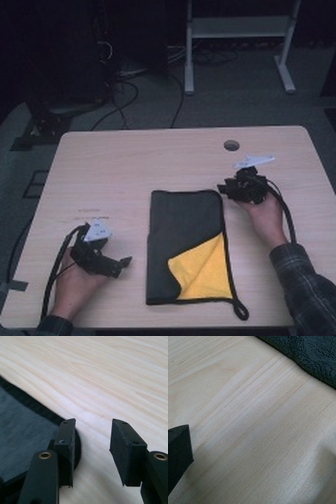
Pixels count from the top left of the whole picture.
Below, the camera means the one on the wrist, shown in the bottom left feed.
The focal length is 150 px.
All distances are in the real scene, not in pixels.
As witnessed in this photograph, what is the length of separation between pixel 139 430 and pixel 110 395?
0.054 m

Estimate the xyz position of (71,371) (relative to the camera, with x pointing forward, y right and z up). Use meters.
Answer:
(0.205, -0.017, 0.065)

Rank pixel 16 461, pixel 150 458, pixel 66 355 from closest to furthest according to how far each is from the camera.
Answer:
pixel 150 458
pixel 16 461
pixel 66 355

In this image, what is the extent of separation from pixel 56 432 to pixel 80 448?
1.07 inches

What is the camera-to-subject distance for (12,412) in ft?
0.526

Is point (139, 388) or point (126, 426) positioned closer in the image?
point (126, 426)

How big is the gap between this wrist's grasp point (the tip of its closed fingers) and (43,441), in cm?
5.1

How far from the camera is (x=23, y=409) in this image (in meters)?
0.162

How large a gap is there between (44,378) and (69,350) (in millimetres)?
69

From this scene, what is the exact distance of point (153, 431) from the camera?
15.2cm

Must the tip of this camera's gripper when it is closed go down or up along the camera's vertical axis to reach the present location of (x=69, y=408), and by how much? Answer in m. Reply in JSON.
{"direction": "up", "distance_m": 0.022}

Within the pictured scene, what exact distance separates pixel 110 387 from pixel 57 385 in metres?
0.066

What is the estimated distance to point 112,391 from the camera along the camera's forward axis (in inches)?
7.22

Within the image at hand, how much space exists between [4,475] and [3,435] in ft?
0.135

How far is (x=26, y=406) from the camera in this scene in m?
0.165

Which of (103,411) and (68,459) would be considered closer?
(68,459)

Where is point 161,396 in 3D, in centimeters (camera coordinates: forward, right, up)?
(17.6, 8.8, 2.7)

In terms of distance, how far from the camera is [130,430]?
0.283 feet

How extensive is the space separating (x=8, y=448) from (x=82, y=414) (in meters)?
0.081

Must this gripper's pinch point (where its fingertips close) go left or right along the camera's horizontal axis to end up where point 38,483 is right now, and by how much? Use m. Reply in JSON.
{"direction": "left", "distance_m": 0.021}

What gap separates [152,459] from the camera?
0.067 m

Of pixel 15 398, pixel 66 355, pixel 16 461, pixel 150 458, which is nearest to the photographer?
pixel 150 458

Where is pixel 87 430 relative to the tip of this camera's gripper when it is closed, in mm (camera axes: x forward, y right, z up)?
(42, -1, -2)

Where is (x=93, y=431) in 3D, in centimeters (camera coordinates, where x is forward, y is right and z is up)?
(15.4, 0.9, -1.2)

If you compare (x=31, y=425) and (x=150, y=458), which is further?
(x=31, y=425)

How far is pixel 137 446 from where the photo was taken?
72 mm

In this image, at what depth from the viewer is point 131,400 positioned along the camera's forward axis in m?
0.175
